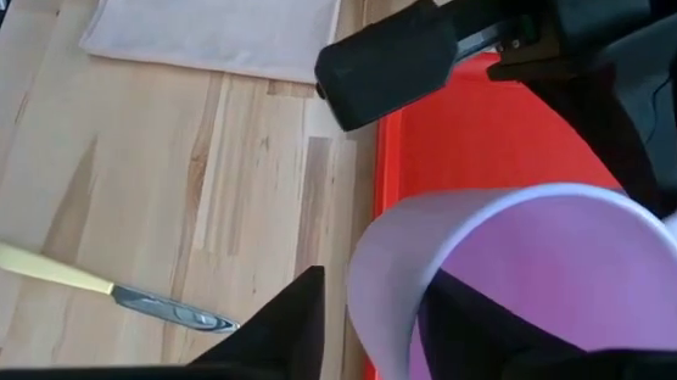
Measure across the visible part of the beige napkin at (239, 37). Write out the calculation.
Physical size ≈ 24.2 cm
Edges: (83, 37), (331, 37)
Size in pixels = 331 − 83 = 248 px
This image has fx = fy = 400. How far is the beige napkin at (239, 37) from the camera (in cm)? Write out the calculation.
Depth = focal length × physical size ÷ size in pixels = 400 × 24.2 ÷ 248 = 39.0 cm
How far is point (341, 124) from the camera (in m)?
0.102
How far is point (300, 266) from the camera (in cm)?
32.5
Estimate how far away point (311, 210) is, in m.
0.339
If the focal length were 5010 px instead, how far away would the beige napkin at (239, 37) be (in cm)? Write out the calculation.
Depth = focal length × physical size ÷ size in pixels = 5010 × 24.2 ÷ 248 = 488.9 cm
